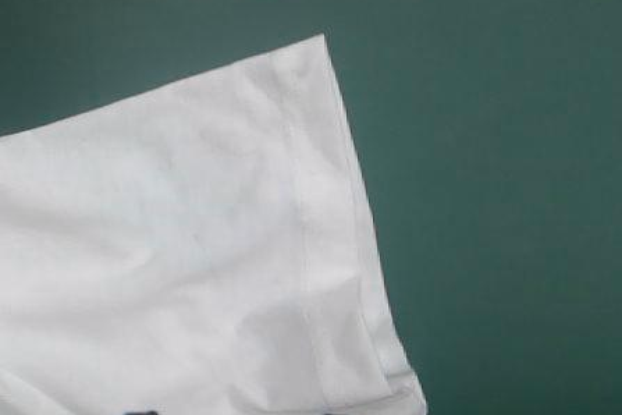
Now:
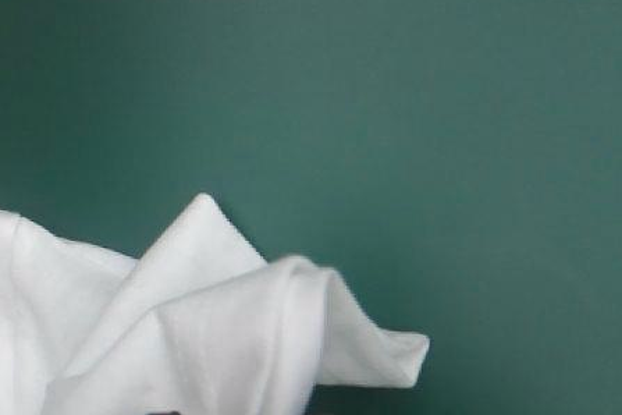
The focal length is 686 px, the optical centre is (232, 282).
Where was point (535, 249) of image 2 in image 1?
out of view
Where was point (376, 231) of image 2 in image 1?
out of view
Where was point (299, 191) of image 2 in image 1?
out of view
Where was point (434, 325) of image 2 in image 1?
out of view
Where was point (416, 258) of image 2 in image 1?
out of view
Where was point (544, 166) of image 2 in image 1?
out of view
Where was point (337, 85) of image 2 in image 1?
out of view
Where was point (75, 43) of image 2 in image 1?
out of view
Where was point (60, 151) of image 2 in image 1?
out of view
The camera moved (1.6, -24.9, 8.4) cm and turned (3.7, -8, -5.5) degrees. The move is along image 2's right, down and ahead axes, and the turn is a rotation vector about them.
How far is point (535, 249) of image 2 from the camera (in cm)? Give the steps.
Match in image 1: out of view, so can't triangulate
Estimated depth: about 18.1 cm
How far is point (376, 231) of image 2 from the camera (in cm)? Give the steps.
Match in image 1: out of view, so can't triangulate
Estimated depth: about 18.7 cm
